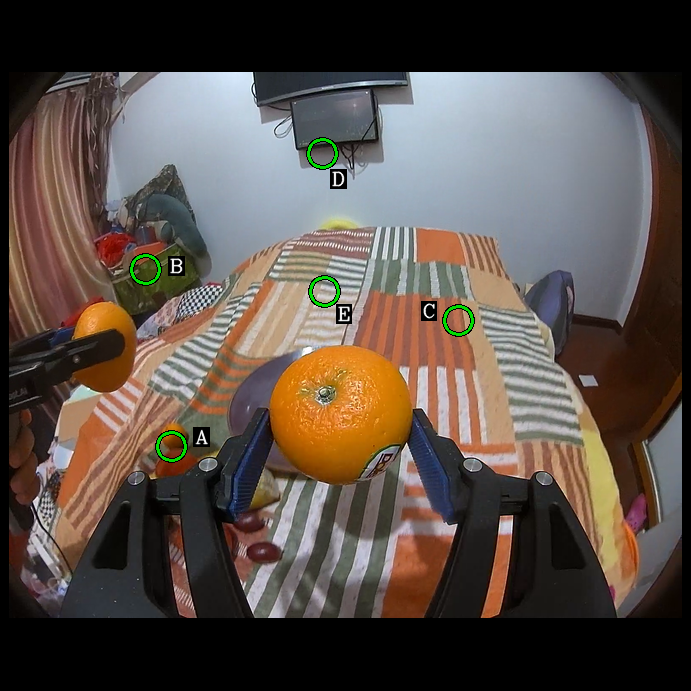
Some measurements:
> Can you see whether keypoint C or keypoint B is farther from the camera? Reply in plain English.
Between keypoint C and keypoint B, the more distant from the lens is keypoint B.
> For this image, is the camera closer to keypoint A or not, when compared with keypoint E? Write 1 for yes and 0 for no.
1
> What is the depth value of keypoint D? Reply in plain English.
The camera is separated from keypoint D by 39.6 inches.
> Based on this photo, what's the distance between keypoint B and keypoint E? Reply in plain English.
The real-world distance between keypoint B and keypoint E is approximately 48.9 inches.
